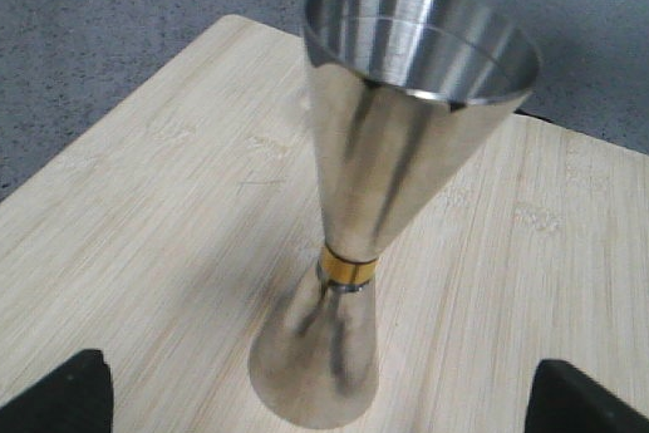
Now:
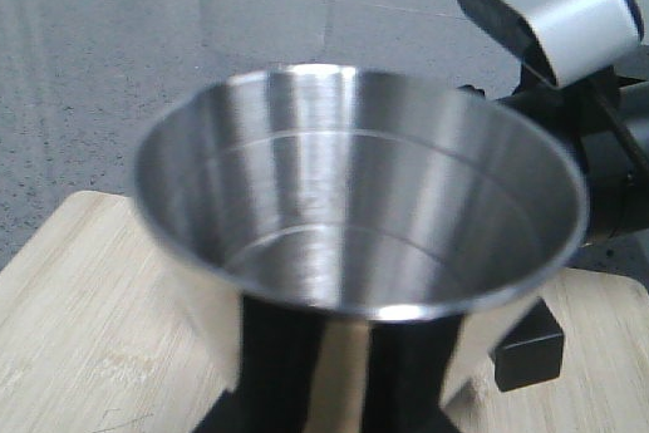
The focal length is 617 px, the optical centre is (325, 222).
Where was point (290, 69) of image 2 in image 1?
moved
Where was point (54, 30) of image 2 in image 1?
out of view
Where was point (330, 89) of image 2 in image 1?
moved
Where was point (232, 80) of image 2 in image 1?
moved
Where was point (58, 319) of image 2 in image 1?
[214, 103]
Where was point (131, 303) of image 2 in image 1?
[271, 104]
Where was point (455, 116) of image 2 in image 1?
moved
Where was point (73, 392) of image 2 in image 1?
[226, 154]
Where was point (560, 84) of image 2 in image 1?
moved
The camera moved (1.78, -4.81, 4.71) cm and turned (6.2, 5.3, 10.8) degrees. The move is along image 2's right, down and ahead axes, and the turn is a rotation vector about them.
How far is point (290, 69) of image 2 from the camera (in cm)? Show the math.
Match in image 1: it moved, so can't triangulate
Depth by eye ≈ 10.2 cm
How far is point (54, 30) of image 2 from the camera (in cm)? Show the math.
Match in image 1: out of view, so can't triangulate
Depth by eye ≈ 51.7 cm
